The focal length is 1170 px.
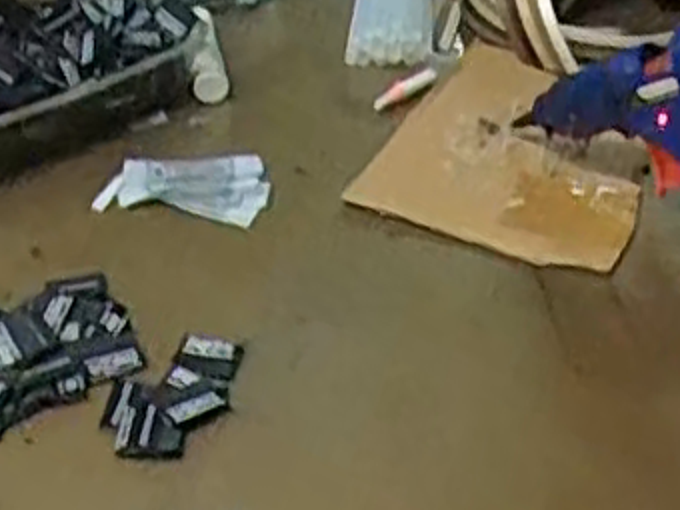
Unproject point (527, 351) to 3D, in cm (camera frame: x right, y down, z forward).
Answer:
(7.6, 3.9, 47.5)

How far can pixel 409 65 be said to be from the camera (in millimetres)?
652

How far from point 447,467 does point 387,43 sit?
0.955 feet

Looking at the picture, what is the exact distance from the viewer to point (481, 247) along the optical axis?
0.525m

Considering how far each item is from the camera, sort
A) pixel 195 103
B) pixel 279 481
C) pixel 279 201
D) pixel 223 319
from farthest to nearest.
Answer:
pixel 195 103
pixel 279 201
pixel 223 319
pixel 279 481

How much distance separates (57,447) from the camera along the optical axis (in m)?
0.432

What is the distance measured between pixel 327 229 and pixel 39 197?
135mm

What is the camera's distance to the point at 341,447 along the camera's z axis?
1.440 feet

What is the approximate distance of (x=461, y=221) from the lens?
531 millimetres

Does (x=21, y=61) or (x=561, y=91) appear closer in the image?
(x=561, y=91)

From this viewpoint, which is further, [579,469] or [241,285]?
[241,285]

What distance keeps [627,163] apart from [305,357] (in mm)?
196

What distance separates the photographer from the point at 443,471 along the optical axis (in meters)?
0.431

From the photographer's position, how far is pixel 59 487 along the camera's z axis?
417mm

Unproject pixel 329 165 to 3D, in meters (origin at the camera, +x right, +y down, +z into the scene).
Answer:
(-0.005, -0.044, 0.580)

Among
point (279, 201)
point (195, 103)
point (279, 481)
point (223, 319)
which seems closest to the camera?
point (279, 481)

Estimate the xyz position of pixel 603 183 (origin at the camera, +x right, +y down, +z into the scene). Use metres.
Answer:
(0.125, -0.034, 0.551)

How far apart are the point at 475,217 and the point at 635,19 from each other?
0.260 m

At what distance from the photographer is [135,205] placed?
549 millimetres

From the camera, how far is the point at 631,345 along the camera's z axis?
1.562 ft

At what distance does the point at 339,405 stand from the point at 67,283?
130 millimetres

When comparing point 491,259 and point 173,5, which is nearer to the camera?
point 491,259

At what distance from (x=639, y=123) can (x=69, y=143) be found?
0.893ft
